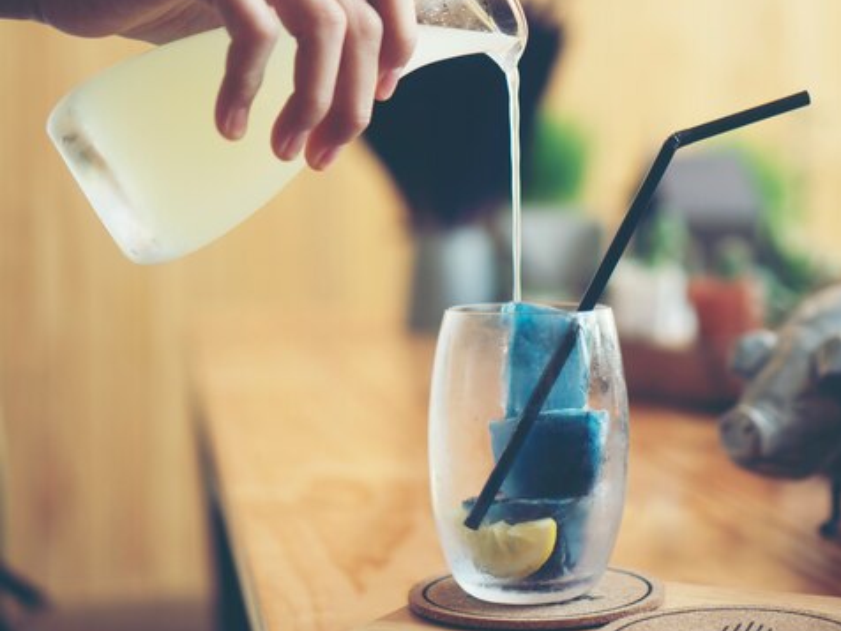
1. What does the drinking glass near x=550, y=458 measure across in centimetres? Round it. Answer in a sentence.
A grasp on the drinking glass near x=550, y=458 requires a jaw opening of about 7 cm.
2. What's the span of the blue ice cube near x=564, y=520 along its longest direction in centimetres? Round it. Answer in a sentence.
The longest side of the blue ice cube near x=564, y=520 is approximately 5 cm.
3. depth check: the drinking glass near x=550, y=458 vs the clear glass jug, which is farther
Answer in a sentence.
Of the drinking glass near x=550, y=458 and the clear glass jug, the one sitting further away is the clear glass jug.
